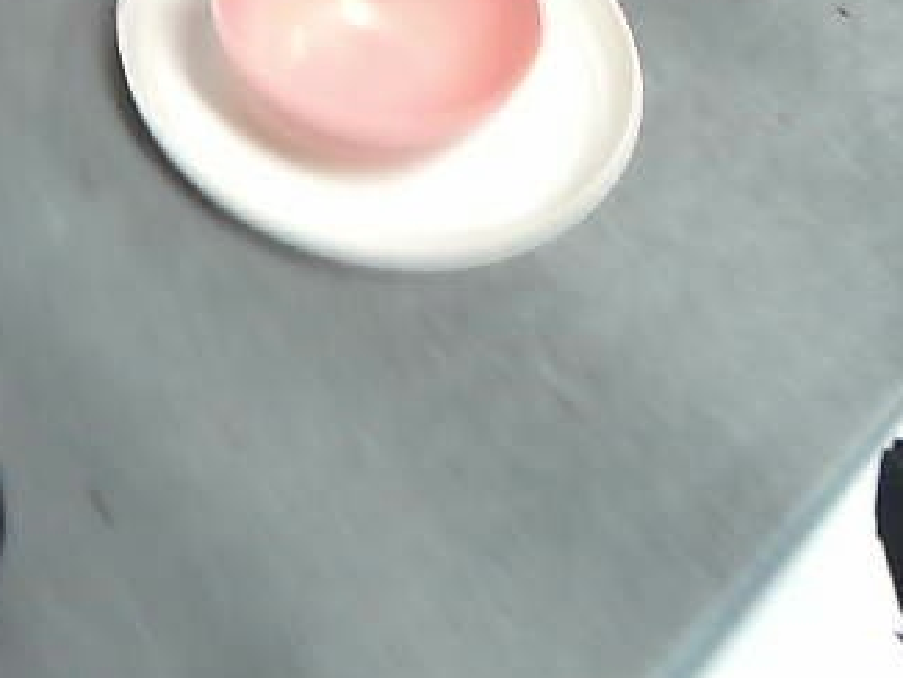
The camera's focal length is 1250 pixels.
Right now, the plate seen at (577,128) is 389 millimeters from the gripper tips.
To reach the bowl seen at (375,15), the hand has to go left.
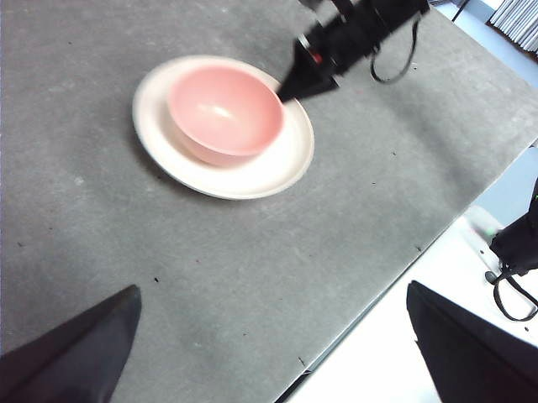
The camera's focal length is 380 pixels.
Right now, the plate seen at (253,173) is 344 millimeters from the gripper tips.
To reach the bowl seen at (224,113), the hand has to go left.
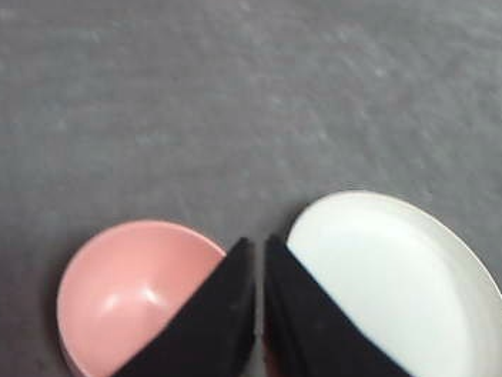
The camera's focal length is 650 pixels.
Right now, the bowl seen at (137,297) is 346 millimeters from the gripper tips.
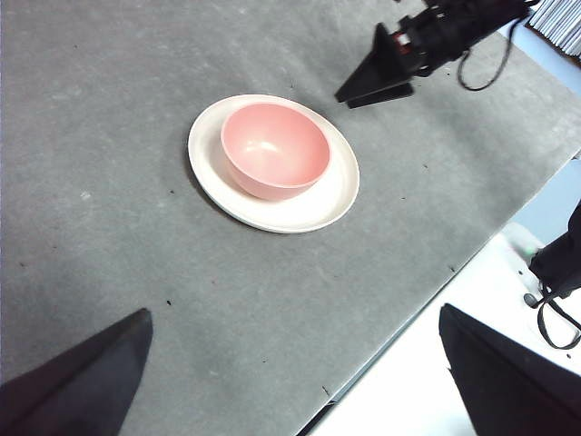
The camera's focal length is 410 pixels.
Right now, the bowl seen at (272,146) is 397 millimeters from the gripper tips.
